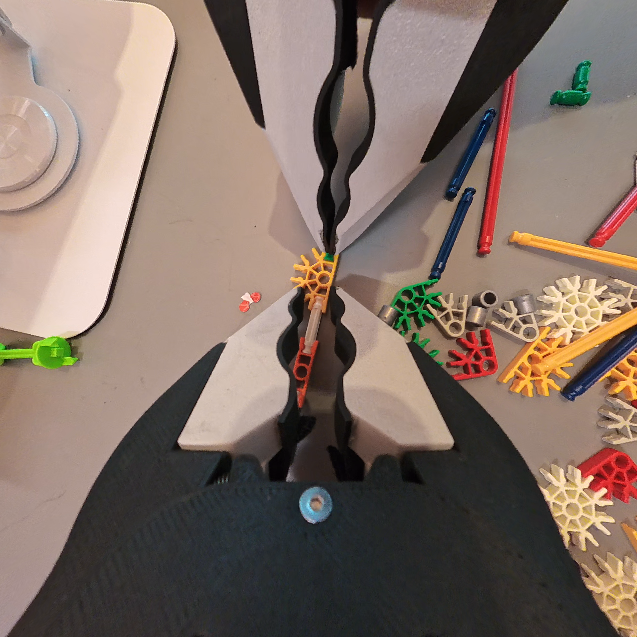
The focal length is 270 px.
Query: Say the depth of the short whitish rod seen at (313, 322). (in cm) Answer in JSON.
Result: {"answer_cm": 14.9}
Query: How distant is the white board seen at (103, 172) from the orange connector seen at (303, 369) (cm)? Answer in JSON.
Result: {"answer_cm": 17.7}
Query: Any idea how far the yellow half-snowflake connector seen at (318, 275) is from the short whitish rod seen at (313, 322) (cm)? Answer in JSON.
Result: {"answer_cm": 2.7}
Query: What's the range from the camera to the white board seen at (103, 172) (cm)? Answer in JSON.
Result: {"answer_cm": 17.0}
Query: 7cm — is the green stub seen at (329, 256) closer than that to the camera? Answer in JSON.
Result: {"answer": false}
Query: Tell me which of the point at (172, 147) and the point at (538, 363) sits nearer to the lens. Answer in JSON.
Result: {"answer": "point at (538, 363)"}
